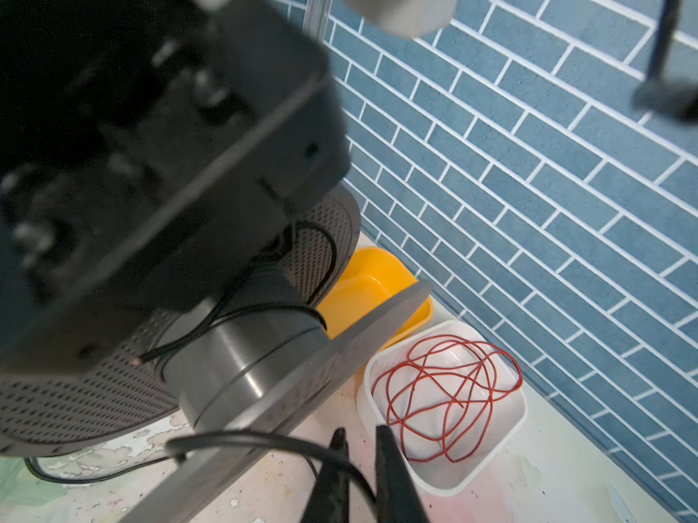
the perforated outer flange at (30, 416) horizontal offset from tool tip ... 12.9 centimeters to the left
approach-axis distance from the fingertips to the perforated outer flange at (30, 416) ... 2.0 centimeters
